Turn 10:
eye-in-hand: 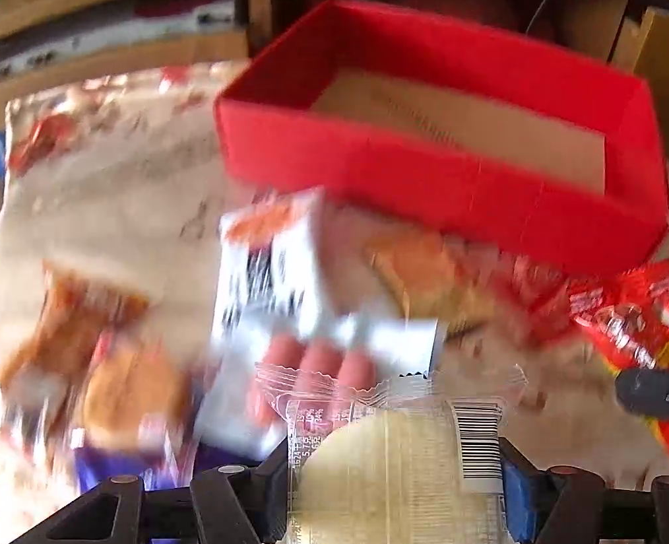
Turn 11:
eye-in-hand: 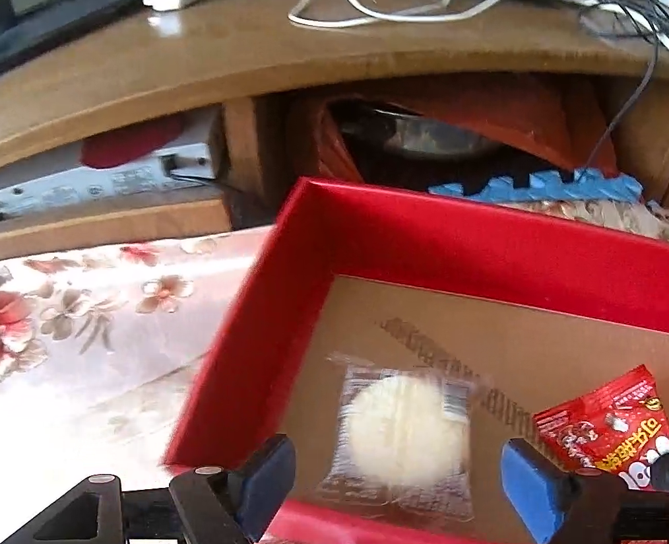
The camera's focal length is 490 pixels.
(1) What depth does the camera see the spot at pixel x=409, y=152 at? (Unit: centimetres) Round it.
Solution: About 45 centimeters from the camera.
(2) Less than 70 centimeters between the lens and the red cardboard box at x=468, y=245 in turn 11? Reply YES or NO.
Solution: YES.
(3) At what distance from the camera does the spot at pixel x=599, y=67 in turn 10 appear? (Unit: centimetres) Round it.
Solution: 34 centimeters.
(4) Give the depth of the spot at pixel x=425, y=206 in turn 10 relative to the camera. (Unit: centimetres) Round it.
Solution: 30 centimeters from the camera.
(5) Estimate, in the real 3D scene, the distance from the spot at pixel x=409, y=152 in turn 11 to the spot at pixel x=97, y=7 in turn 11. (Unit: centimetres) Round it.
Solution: roughly 37 centimeters
